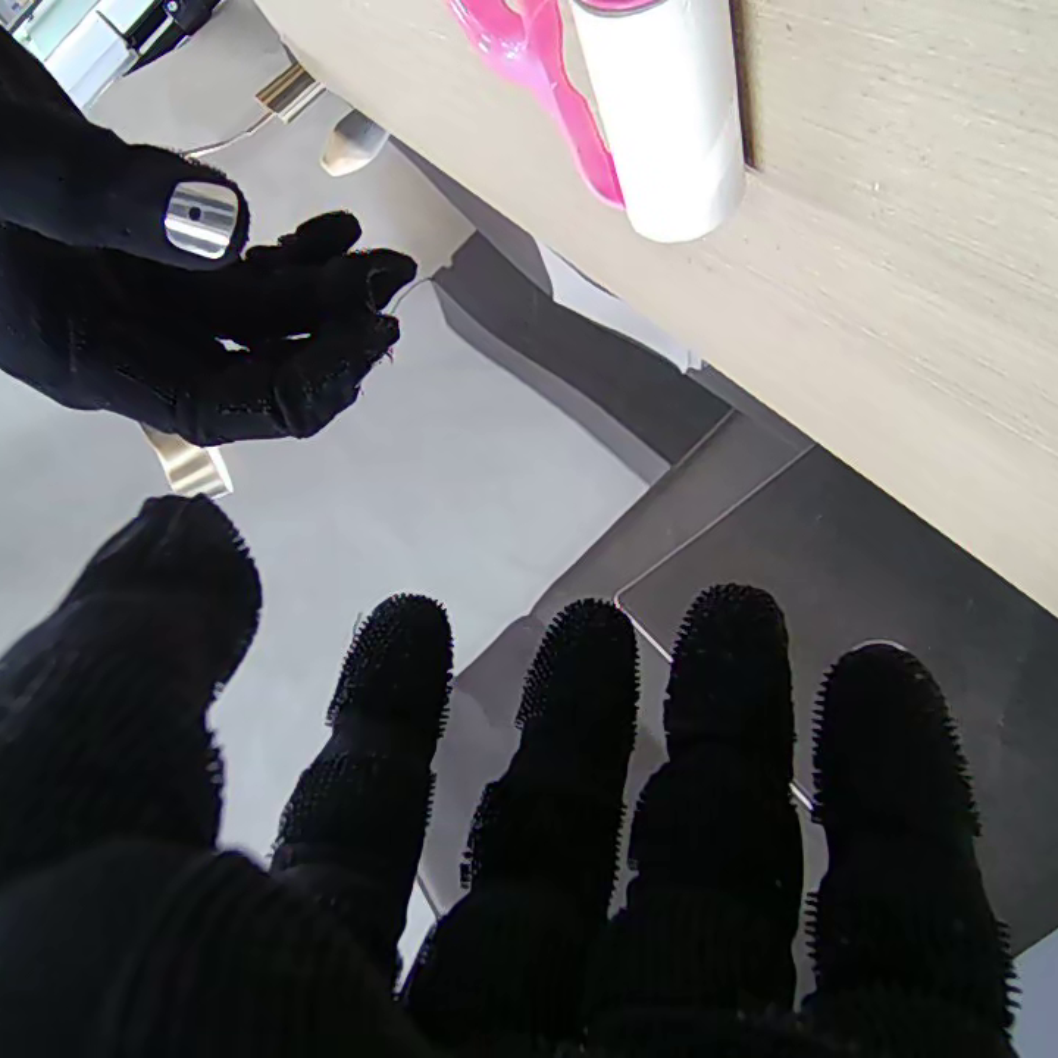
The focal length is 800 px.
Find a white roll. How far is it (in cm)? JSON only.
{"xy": [654, 46], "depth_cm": 23.0}
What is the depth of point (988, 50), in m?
0.180
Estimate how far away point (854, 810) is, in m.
0.105
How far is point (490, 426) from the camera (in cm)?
68.6
